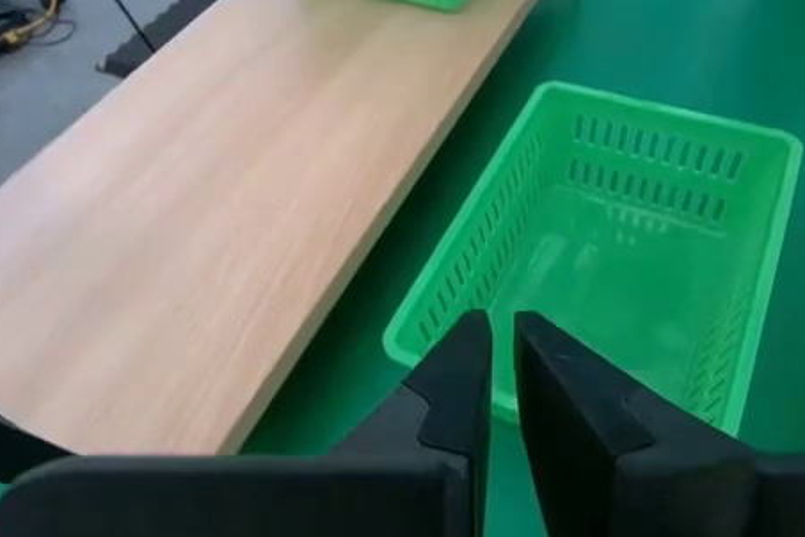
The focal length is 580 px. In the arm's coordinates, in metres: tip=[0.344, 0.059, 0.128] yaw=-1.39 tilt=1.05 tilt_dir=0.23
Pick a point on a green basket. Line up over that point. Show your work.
Green basket: pixel (622, 253)
Where the gripper would land: (507, 526)
Gap right in the picture ~ 0.065 m
Gap up in the picture ~ 0.119 m
Picture right, in the arm's axes = (cos(yaw), sin(yaw)) = (cos(-1.39), sin(-1.39)) = (0.180, -0.984)
Picture up, in the arm's axes = (-sin(yaw), cos(yaw)) = (0.984, 0.180)
Move = gap right * picture right + gap up * picture up = 0.065 * (0.180, -0.984) + 0.119 * (0.984, 0.180) = (0.129, -0.043) m
Target = tip + move = (0.344, 0.059) + (0.129, -0.043) = (0.473, 0.016) m
Distance to move = sqrt(0.129**2 + (-0.043)**2) = 0.136 m
Lined up to begin with (within 0.02 m)? 0.136 >= 0.02, so no
